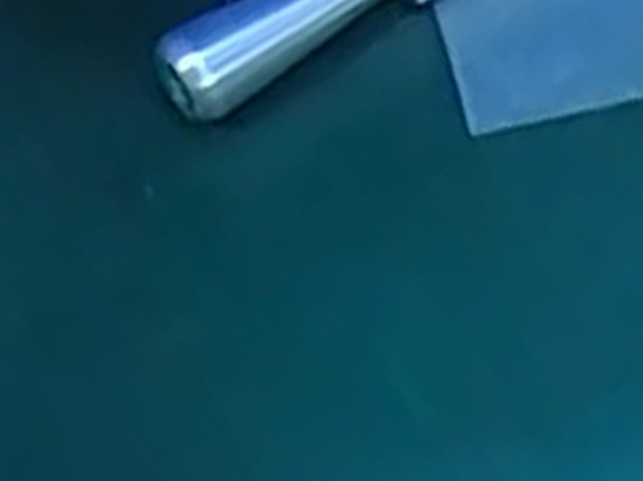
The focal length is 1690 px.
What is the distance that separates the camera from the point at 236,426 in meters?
0.362

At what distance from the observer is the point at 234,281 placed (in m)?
0.381

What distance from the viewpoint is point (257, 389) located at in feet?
1.192

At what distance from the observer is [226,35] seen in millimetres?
384

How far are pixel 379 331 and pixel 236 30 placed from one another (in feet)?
0.256

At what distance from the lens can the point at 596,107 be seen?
37.6 cm

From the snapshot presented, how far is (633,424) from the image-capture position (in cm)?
32.6

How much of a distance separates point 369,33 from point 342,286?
0.223 ft

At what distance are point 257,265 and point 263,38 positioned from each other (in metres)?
0.051

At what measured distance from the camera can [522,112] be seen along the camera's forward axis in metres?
0.377

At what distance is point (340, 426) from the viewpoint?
1.145 feet

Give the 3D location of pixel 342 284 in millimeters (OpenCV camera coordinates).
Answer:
(5, 9, 367)

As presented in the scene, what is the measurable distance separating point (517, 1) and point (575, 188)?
2.31 inches

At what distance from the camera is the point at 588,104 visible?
14.80 inches

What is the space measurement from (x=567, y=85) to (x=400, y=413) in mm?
87

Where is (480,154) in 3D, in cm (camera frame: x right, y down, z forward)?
(3.5, -1.9, 37.3)

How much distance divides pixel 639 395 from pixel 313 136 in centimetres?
10.7

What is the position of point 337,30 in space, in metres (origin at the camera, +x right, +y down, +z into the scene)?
(0.004, -0.049, 0.397)
